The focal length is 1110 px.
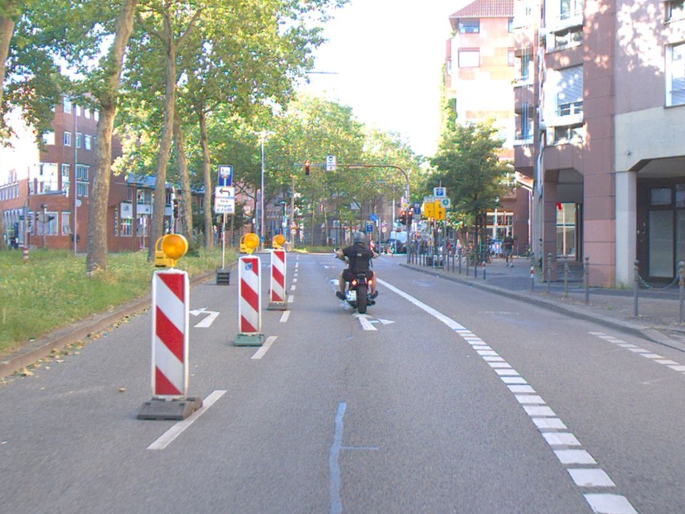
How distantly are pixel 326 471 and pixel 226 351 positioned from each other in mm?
7721

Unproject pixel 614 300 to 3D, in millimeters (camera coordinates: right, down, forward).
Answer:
(6484, 992, 26082)

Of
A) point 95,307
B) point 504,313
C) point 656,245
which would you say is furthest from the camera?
point 656,245

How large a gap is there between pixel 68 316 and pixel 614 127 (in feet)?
59.4

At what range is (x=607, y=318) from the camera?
21.2m

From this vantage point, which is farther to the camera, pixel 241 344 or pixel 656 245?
pixel 656 245

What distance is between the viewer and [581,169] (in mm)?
31925

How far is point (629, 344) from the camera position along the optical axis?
16760 millimetres

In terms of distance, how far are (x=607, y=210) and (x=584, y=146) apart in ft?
6.83

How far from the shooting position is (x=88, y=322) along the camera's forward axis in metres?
17.6

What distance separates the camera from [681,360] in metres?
14.4

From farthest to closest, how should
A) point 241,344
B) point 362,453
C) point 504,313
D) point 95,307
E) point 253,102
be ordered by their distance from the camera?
1. point 253,102
2. point 504,313
3. point 95,307
4. point 241,344
5. point 362,453

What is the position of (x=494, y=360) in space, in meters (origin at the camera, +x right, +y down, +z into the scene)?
(1.96, 1.27, 14.20)

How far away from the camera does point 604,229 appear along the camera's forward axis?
102ft

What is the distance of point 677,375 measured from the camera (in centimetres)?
1291

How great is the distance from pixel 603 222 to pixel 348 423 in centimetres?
2301

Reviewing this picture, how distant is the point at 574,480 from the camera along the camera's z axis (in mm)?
7166

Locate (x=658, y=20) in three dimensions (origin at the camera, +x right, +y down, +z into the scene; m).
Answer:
(8.42, -6.01, 28.94)

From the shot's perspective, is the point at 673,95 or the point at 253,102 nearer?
the point at 673,95

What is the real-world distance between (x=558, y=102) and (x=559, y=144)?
4.03 feet

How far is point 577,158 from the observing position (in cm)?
3214

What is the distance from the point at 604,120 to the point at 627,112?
3.04ft

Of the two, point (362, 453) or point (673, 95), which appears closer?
point (362, 453)
